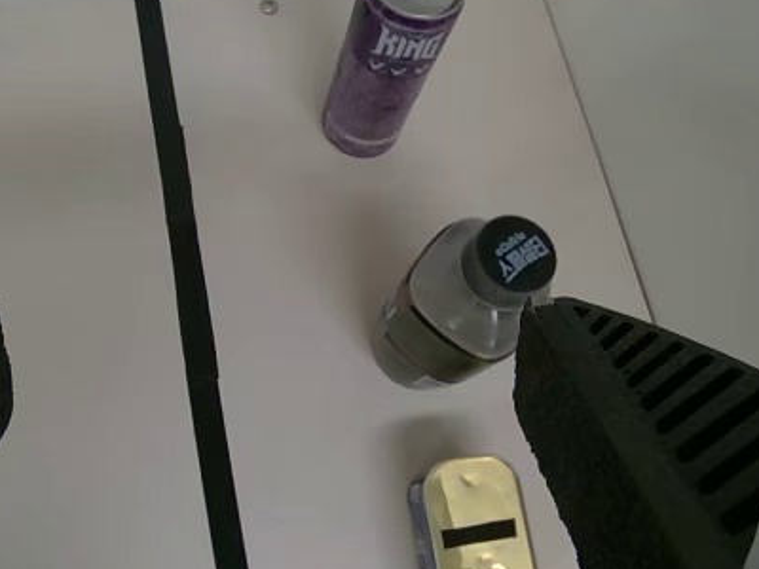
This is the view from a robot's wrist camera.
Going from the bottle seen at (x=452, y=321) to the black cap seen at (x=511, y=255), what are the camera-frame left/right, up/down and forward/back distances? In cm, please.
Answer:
right: 2.1 cm, up: 3.1 cm, back: 2.7 cm
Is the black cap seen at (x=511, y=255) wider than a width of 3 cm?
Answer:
yes
